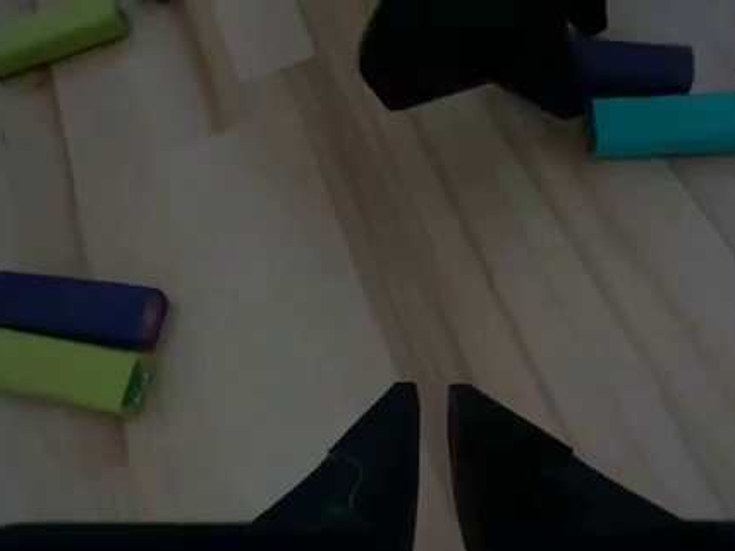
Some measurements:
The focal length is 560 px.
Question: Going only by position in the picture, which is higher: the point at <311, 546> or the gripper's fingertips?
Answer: the gripper's fingertips

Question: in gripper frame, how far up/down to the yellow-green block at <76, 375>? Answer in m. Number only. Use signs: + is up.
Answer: -0.043

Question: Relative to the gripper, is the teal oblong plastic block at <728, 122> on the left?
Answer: no

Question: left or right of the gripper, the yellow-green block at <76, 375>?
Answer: left

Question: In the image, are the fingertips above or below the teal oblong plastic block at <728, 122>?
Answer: below

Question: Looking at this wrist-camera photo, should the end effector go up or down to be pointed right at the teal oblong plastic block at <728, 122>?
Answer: up

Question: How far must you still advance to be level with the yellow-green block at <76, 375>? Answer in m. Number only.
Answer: 0.098

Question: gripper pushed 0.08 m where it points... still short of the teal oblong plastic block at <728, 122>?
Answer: yes

